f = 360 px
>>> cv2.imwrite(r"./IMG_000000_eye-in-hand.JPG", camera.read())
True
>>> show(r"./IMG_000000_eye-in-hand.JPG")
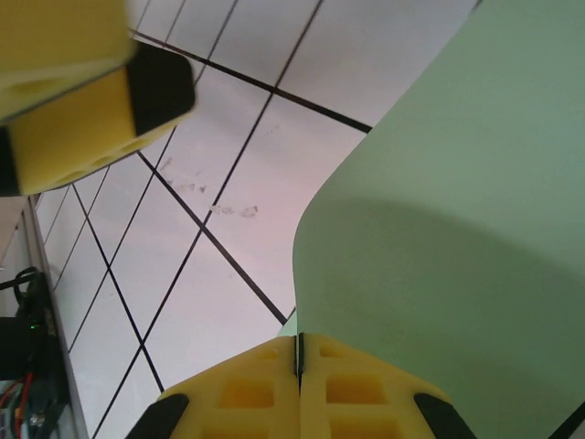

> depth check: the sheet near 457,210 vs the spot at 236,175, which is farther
spot at 236,175
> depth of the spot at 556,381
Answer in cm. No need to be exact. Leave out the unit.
10
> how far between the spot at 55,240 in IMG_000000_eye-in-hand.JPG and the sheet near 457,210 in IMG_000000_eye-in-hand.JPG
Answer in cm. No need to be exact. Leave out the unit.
49
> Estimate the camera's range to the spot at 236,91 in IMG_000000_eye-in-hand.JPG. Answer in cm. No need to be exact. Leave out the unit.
25
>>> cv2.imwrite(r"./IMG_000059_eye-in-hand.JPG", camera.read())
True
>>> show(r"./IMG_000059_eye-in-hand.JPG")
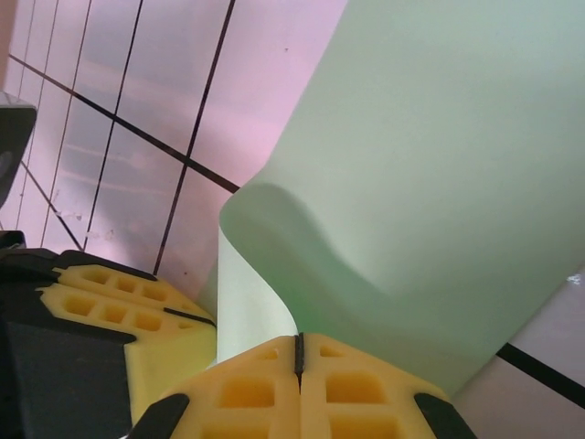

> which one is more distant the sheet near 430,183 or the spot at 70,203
spot at 70,203
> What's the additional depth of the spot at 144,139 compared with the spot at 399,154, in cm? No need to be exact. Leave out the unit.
11
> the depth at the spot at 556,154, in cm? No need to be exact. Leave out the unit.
8
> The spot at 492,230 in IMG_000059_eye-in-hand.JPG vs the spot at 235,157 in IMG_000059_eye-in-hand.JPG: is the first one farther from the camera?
No.
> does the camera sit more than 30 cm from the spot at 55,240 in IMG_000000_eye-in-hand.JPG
Yes.
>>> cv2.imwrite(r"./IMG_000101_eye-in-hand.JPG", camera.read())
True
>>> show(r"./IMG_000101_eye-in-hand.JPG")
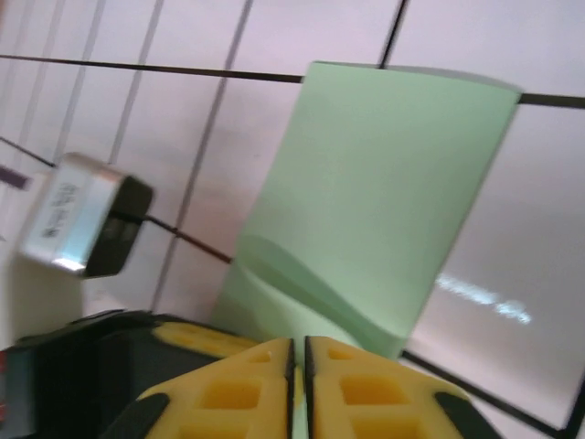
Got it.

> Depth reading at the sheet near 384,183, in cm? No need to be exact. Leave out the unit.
15
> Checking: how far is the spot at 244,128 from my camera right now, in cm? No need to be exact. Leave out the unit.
20
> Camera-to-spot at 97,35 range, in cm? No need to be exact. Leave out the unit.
32
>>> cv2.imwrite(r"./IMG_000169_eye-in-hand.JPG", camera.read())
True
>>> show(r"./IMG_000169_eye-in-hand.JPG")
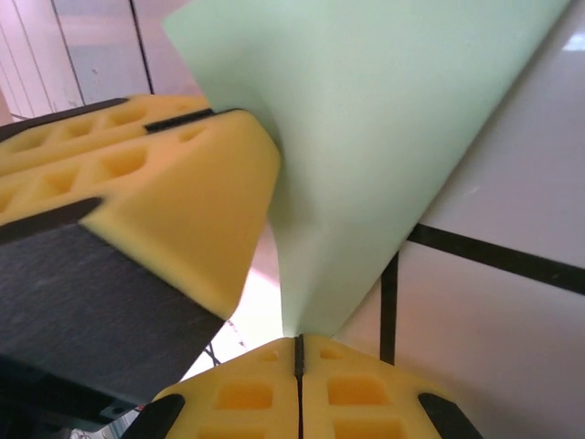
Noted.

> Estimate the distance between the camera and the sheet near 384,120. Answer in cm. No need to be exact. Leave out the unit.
6
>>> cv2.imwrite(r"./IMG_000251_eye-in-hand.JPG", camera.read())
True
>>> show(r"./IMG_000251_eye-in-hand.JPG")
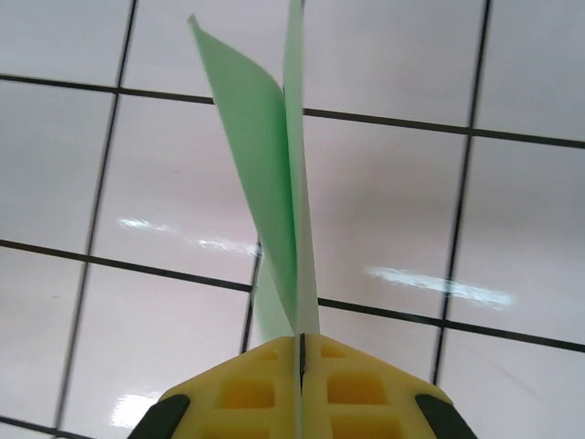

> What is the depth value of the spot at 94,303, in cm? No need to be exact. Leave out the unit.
21
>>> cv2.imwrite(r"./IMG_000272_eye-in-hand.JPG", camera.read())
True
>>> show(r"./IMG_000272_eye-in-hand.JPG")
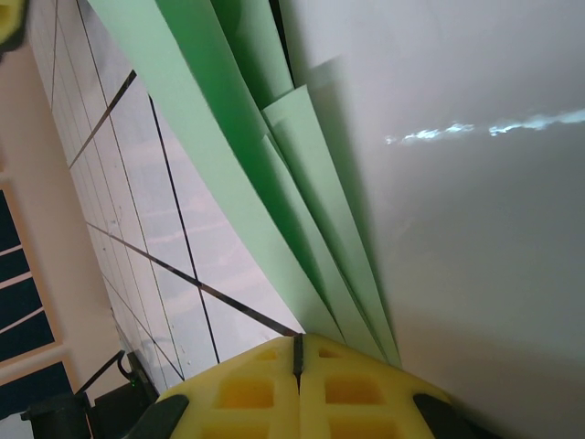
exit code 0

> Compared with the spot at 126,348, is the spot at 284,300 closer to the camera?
Yes.
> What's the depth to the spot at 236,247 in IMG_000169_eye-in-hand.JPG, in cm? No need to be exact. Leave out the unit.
7
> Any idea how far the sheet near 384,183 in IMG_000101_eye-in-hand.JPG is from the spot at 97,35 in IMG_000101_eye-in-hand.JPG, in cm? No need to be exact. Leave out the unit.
32
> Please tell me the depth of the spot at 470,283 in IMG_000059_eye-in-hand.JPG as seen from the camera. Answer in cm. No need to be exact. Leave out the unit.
9
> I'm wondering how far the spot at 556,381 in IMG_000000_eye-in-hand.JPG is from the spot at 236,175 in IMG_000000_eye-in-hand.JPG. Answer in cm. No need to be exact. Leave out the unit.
19
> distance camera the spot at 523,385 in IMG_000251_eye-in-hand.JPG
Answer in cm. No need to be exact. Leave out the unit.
18
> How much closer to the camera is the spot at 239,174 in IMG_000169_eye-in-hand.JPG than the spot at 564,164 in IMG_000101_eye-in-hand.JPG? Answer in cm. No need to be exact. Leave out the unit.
4
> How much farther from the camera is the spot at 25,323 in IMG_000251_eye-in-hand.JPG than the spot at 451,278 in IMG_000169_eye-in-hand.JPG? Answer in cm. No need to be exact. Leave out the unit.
15
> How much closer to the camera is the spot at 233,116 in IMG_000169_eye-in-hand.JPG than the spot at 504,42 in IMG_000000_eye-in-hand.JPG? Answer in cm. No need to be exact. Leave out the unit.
6
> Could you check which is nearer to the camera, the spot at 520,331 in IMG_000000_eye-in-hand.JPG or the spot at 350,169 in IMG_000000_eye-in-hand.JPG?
spot at 520,331 in IMG_000000_eye-in-hand.JPG
